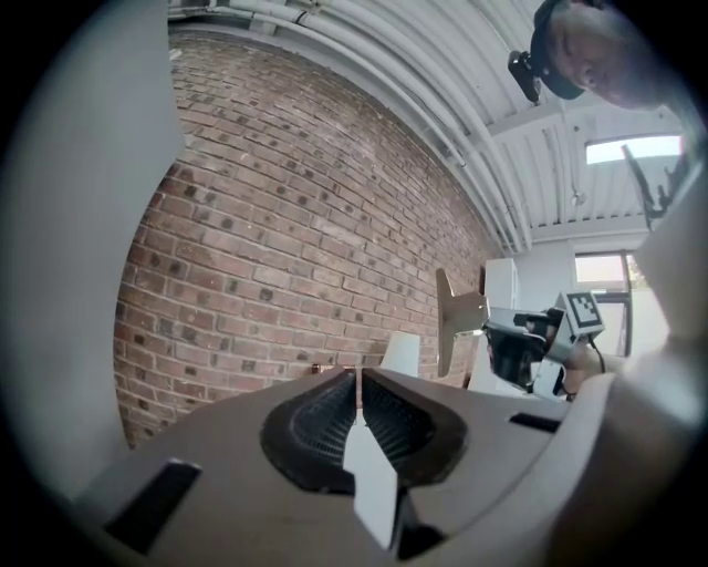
[request] I need the actual distance from pixel <302, 179> to pixel <326, 346>, not the on-screen one.
[reply] 62.6 cm
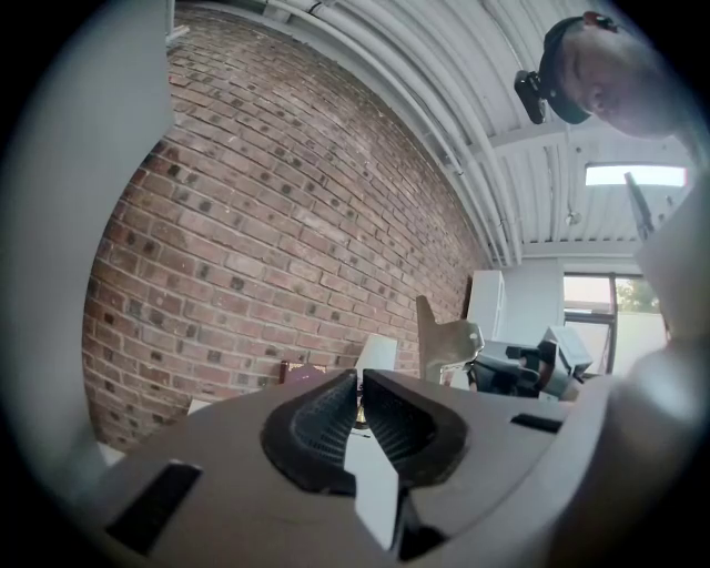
[request] I need the actual distance from pixel <306, 169> to pixel <322, 415>, not the on-screen one.
[reply] 70.6 cm
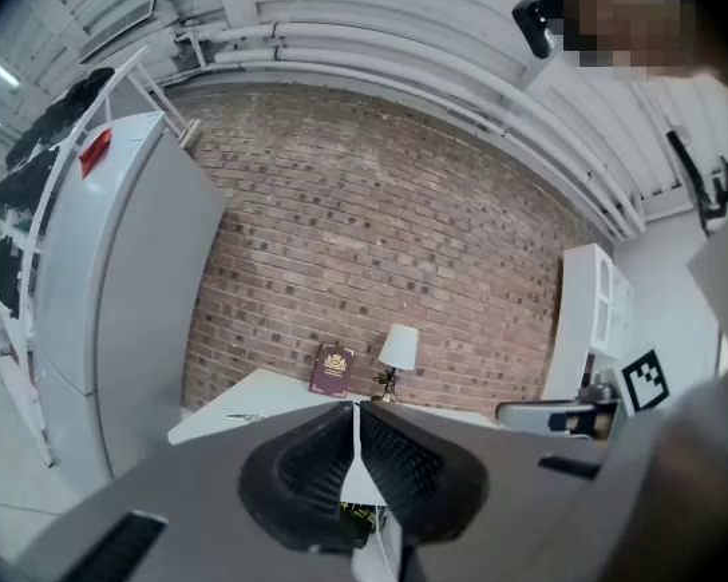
[request] I need the actual distance from pixel <307, 121> to pixel <452, 224>, not the on-screen one.
[reply] 105.4 cm
